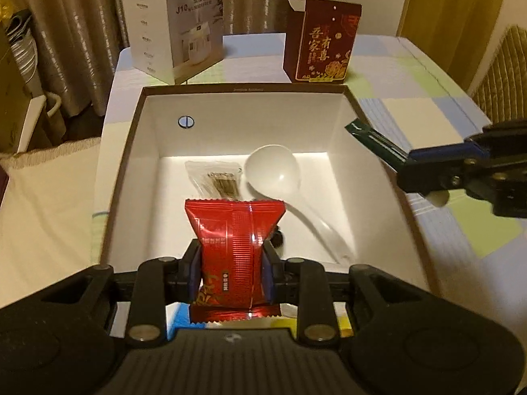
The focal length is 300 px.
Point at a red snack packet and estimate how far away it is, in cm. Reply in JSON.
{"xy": [234, 239], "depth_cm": 14.2}
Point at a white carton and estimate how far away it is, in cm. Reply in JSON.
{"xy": [176, 35], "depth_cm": 46.0}
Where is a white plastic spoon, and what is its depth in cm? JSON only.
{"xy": [273, 173], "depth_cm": 37.8}
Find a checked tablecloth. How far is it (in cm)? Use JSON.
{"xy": [439, 106], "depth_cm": 52.3}
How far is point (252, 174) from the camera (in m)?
0.368
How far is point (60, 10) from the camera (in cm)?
118.6
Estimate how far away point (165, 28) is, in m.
0.442
